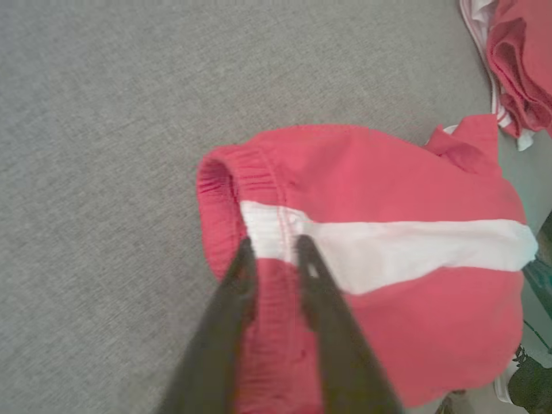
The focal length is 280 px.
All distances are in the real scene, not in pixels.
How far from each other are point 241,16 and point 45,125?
11.5cm

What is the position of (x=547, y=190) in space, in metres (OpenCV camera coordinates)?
(0.340, -0.022, 0.338)

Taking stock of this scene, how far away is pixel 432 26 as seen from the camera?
9.16 inches

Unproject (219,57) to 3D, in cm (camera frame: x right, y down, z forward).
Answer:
(-3.0, -7.9, 15.0)

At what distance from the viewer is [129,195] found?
0.125 meters

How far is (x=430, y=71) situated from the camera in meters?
0.224

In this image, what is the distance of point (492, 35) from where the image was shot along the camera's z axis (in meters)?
0.236

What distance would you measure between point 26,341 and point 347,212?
5.65 inches

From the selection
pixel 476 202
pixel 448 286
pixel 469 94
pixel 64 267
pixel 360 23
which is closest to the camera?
pixel 64 267

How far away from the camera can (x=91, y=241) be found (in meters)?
0.117

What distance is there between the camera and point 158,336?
0.124 meters

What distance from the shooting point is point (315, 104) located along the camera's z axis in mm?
171

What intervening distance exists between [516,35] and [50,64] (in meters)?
0.330

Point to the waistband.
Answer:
(221, 195)

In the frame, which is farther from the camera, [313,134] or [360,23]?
[360,23]

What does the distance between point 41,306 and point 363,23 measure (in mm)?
245

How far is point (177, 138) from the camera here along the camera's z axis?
136 millimetres

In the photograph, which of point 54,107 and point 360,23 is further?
point 360,23
